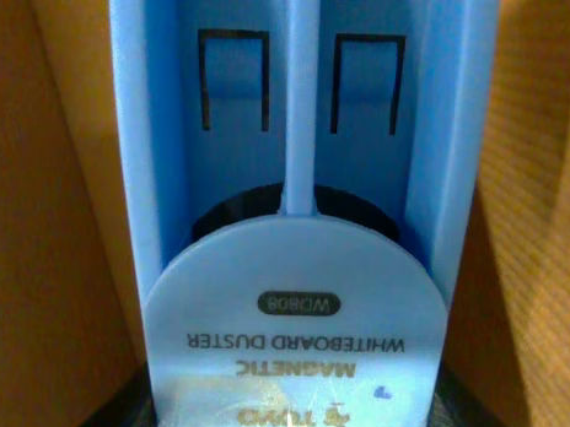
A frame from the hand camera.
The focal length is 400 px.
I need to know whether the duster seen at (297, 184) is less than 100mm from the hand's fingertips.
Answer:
yes
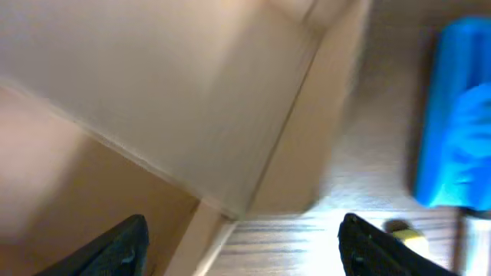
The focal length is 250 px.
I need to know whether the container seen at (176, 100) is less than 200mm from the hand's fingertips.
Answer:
yes
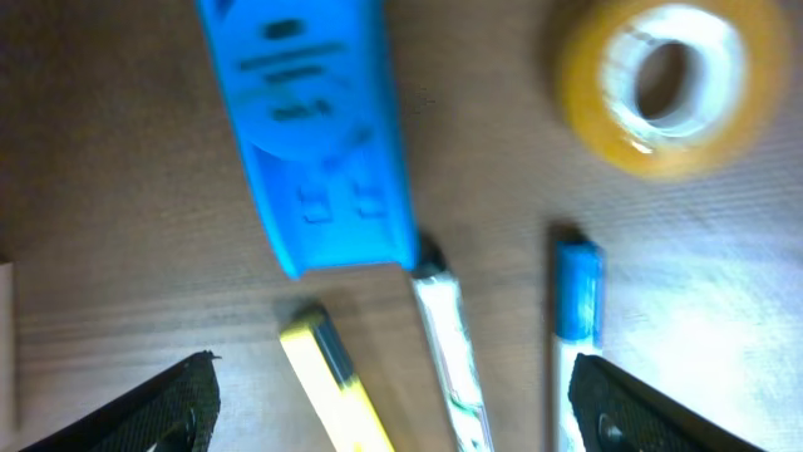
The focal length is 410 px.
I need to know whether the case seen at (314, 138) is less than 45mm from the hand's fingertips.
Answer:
no
